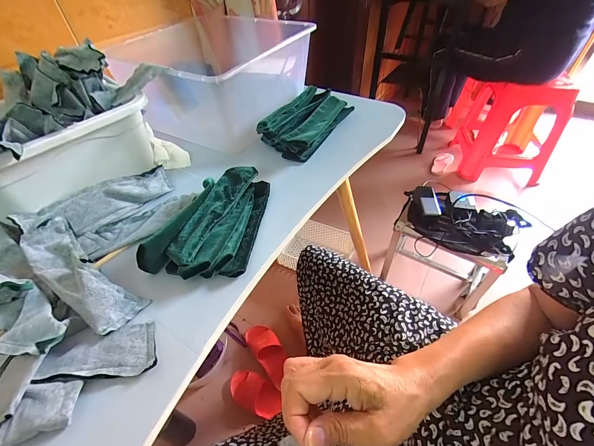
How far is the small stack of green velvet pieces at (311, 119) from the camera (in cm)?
55.0
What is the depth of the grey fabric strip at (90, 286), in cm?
30.9
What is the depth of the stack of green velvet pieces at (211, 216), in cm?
36.5
